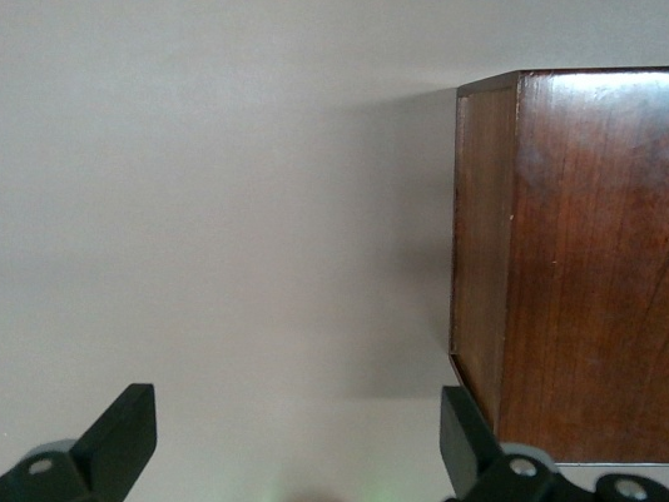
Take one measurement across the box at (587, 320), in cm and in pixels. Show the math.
Physical size ≈ 33.8 cm
Edges: (587, 70), (587, 461)
Size in pixels = 461 − 70 = 391 px
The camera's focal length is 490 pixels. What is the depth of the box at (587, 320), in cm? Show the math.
Distance from the camera = focal length × physical size ÷ size in pixels = 490 × 33.8 ÷ 391 = 42.4 cm
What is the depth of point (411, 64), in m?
0.565
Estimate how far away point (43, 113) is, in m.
0.594
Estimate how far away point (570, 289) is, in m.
0.400
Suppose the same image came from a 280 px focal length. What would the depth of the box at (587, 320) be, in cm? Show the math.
Distance from the camera = focal length × physical size ÷ size in pixels = 280 × 33.8 ÷ 391 = 24.2 cm
